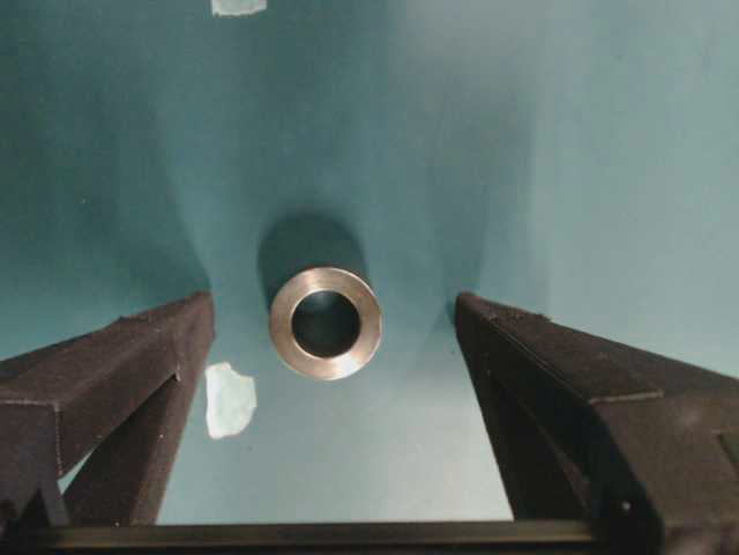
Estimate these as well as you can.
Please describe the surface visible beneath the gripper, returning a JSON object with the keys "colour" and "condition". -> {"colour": "blue-green", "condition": "mostly smooth, with a few pale patches"}
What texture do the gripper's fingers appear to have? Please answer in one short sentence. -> The fingers appear dark and matte, with a slightly rough, grainy texture.
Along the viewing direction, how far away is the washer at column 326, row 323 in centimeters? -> 16.0
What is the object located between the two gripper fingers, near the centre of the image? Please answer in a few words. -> A metal ring or spacer
